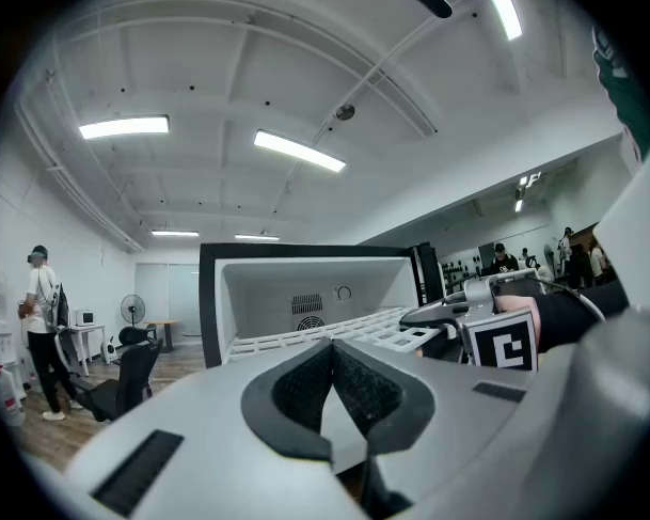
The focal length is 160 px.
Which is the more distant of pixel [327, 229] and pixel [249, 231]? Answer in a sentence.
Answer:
I'd go with pixel [249, 231].
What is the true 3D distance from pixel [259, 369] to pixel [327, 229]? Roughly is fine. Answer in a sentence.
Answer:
It comes to 4.5 m.
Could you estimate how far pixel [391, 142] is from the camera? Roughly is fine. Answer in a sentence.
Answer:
Its depth is about 2.5 m.
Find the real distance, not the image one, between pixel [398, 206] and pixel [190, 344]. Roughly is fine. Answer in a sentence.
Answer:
My estimate is 5.9 m.
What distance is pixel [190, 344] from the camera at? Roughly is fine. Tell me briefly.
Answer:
About 3.3 m from the camera.
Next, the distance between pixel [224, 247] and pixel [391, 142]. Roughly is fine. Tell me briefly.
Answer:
About 3.4 m apart.
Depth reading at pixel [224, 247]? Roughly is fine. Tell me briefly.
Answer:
Somewhere near 0.2 m.
